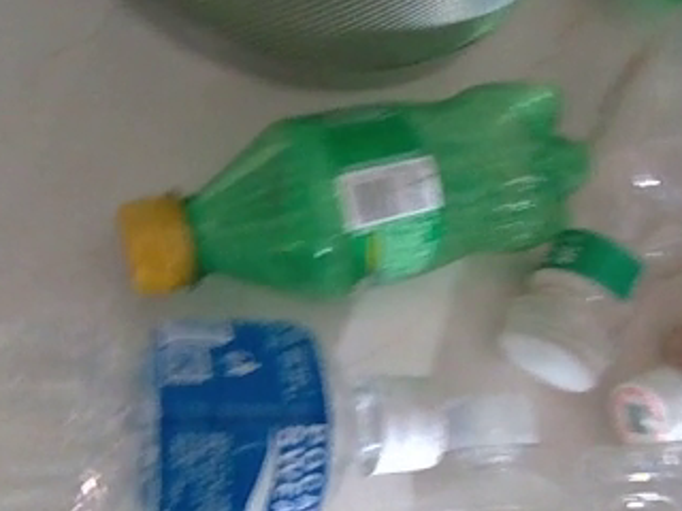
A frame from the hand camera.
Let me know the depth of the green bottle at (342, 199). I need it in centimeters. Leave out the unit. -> 25.2
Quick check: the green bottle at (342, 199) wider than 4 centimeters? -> Yes.
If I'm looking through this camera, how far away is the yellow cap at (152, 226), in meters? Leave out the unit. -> 0.248
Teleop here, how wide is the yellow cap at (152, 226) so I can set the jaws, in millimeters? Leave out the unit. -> 20
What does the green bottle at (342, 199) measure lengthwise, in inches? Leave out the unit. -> 6.2
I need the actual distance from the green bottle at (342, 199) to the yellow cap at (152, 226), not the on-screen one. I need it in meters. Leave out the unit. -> 0.057
